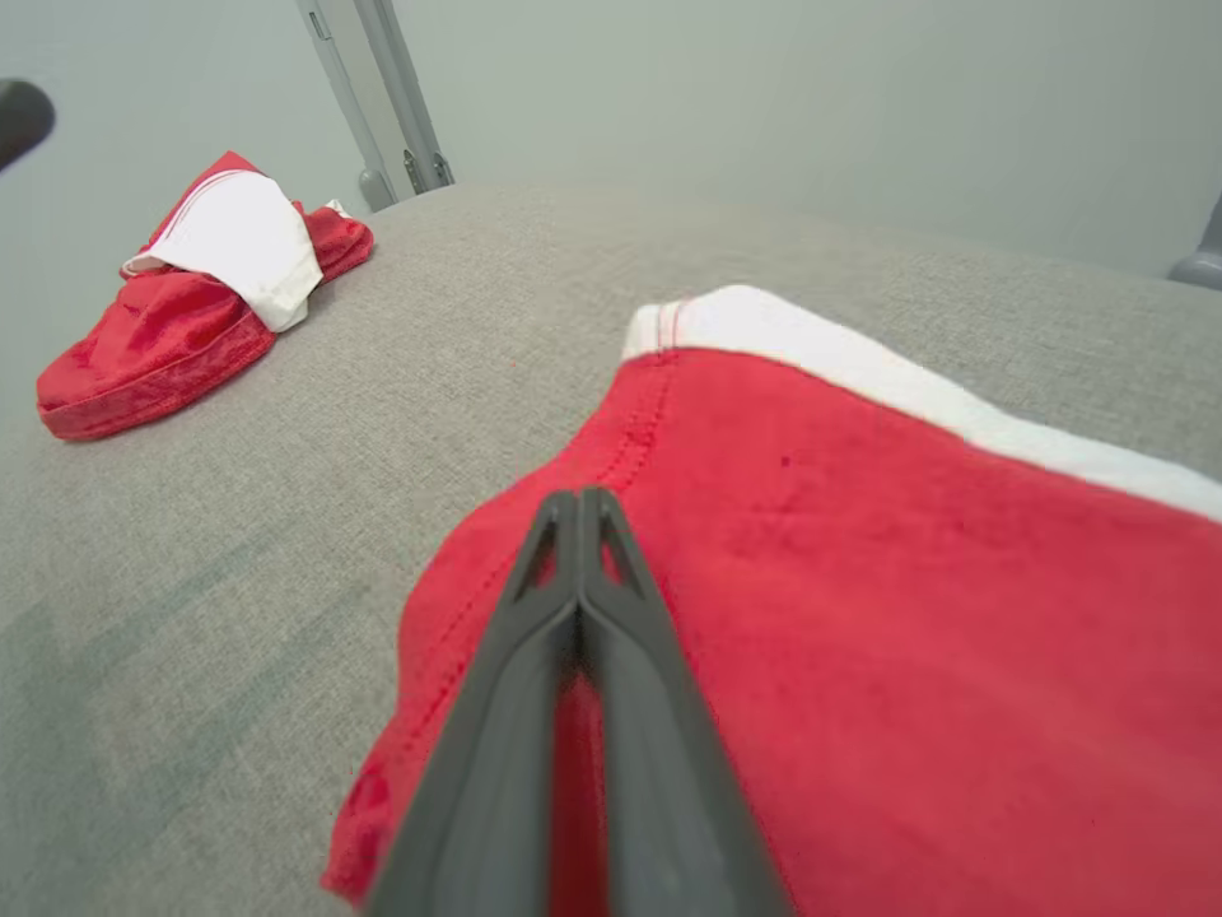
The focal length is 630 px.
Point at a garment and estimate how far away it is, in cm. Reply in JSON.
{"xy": [231, 265], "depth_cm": 32.0}
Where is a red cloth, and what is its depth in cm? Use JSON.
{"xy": [175, 339], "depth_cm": 30.5}
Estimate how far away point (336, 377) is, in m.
0.283
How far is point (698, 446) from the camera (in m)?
0.118
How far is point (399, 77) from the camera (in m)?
0.959
